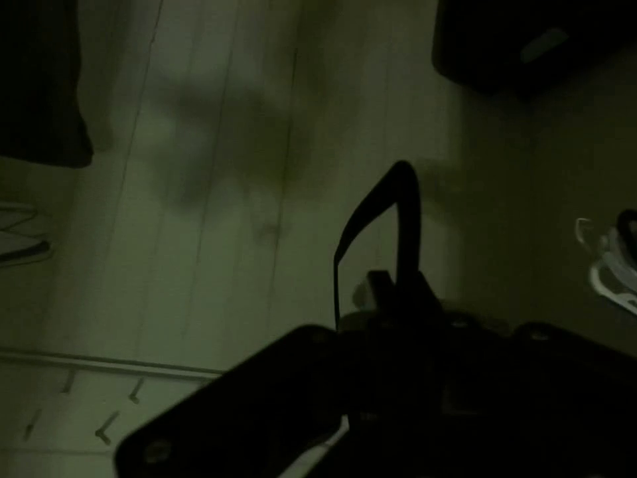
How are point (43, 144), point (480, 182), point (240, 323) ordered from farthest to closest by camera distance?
point (480, 182) > point (240, 323) > point (43, 144)

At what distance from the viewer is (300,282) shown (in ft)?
3.40

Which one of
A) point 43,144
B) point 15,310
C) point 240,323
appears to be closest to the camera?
point 43,144

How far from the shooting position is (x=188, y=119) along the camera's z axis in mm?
1024

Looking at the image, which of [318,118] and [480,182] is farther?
[480,182]

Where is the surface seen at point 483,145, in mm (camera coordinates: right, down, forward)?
(454, -259, 1352)

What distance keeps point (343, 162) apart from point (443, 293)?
396 mm

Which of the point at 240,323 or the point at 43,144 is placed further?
the point at 240,323

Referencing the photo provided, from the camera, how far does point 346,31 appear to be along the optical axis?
4.113 ft

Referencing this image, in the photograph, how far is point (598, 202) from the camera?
120.3 cm

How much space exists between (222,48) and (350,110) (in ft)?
1.09

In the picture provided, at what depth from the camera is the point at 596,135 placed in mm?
1242

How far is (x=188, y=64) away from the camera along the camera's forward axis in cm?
105.3

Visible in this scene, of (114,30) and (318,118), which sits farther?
(318,118)

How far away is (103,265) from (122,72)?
0.40 m

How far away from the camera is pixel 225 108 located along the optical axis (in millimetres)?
1065

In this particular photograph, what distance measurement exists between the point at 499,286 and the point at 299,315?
1.843 feet

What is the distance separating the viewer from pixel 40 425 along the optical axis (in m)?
0.79

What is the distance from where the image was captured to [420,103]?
4.255 feet

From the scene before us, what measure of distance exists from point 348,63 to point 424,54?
0.815 ft

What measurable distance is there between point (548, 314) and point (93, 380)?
1.07m

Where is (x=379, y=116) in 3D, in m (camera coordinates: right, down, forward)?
(0.153, -0.309, 1.232)

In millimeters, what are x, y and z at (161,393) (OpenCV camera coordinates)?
(-284, 279, 873)
